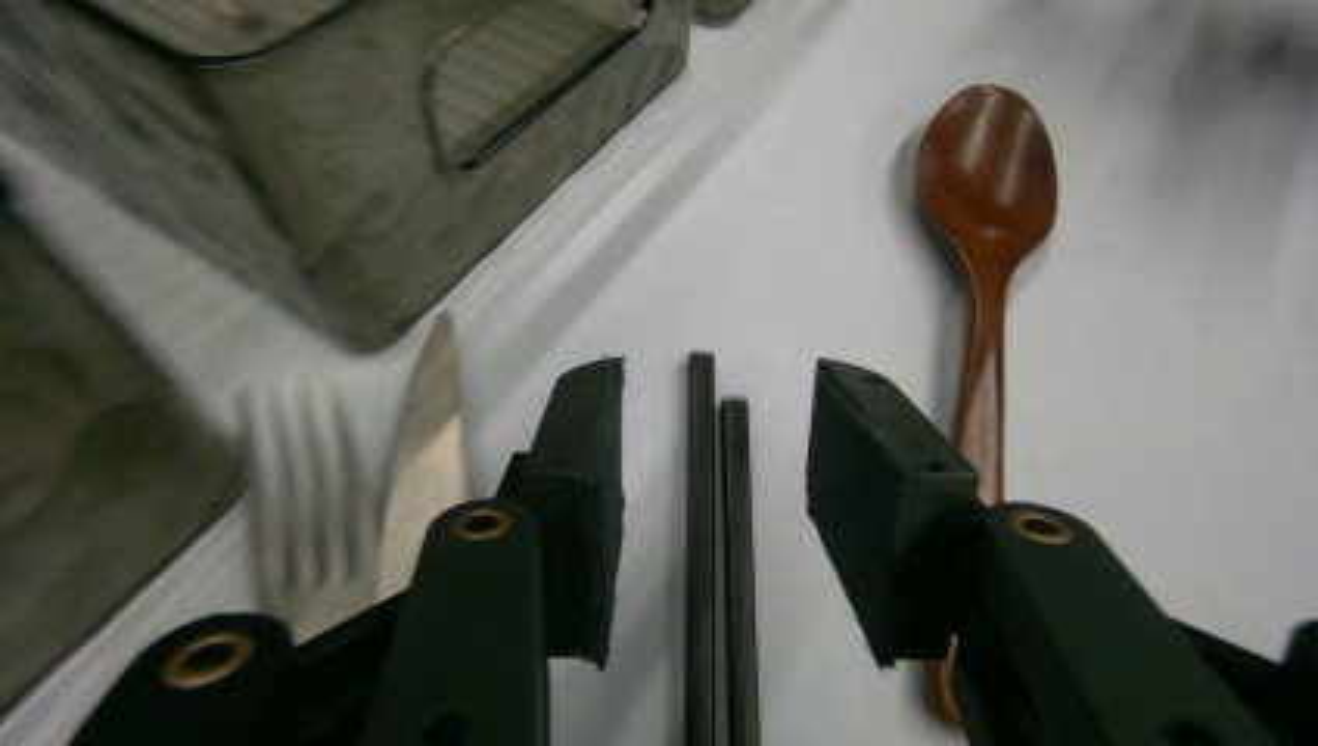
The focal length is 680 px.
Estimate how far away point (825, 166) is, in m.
0.21
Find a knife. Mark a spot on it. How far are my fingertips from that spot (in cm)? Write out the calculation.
Where the fingertips would meet: pixel (716, 418), depth ≈ 11.4 cm
Knife: pixel (427, 474), depth ≈ 14.3 cm
Ahead = object depth - fingertip depth = 14.3 - 11.4 = 2.9 cm
Right of the fingertips ≈ -5.9 cm
Down from the fingertips ≈ 1.4 cm
Total distance = sqrt(ahead^2 + right^2 + down^2) = sqrt(2.9^2 + (-5.9)^2 + 1.4^2) = 6.7 cm
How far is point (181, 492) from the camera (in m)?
0.13
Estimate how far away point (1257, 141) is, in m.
0.23
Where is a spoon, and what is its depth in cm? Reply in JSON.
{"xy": [986, 169], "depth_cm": 18.8}
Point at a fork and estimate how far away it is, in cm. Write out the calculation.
Position in the image: (312, 495)
Edges: (255, 519), (376, 505)
Size in pixels = sqrt((376 - 255)^2 + (519 - 505)^2) = 122 px
Physical size ≈ 2.5 cm
Distance from the camera = focal length * physical size / size in pixels = 680 * 2.5 / 122 = 13.9 cm
